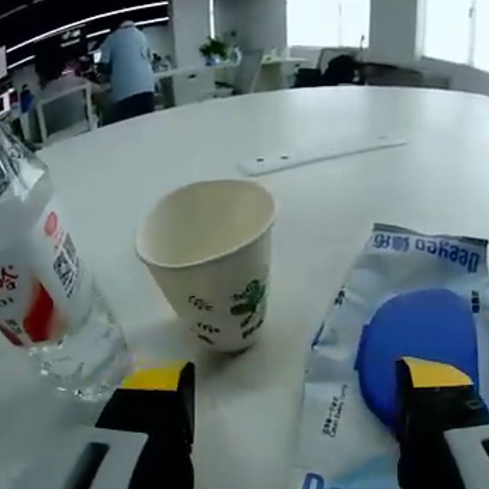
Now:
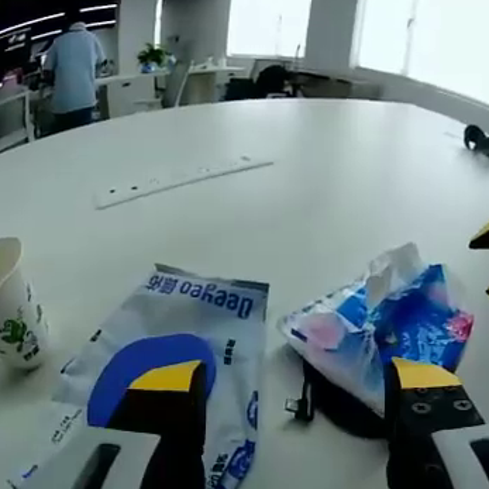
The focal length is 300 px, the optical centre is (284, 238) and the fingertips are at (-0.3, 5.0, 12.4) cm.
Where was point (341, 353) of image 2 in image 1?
out of view
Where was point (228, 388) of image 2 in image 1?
[487, 333]
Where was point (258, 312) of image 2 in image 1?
[483, 265]
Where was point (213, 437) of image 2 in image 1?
[487, 379]
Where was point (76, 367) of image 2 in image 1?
[329, 335]
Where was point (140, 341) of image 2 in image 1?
[393, 299]
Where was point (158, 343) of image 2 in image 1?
[414, 299]
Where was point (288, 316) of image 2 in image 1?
out of view
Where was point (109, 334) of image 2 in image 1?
[354, 295]
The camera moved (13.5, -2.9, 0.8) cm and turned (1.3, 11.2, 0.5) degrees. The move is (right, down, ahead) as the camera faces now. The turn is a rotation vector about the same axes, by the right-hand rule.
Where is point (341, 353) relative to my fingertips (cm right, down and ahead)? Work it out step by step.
Same point in image 1: out of view, so can't triangulate
Depth ≈ 15.8 cm
Right of the camera ≈ 3.2 cm
Down from the camera ≈ 6.5 cm
From the fingertips = (right, down, depth) − fingertips = (3.2, 6.5, 15.8) − (-0.3, 5.0, 12.4) = (3.5, 1.5, 3.4) cm
Between the fingers? no
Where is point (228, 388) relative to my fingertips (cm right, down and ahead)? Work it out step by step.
Same point in image 1: (487, 333)
Lens distortion: too large to triangulate
Depth ≈ 16.9 cm
Right of the camera ≈ -3.5 cm
Down from the camera ≈ 9.4 cm
From the fingertips = (right, down, depth) − fingertips = (-3.5, 9.4, 16.9) − (-0.3, 5.0, 12.4) = (-3.2, 4.4, 4.5) cm
Between the fingers? no
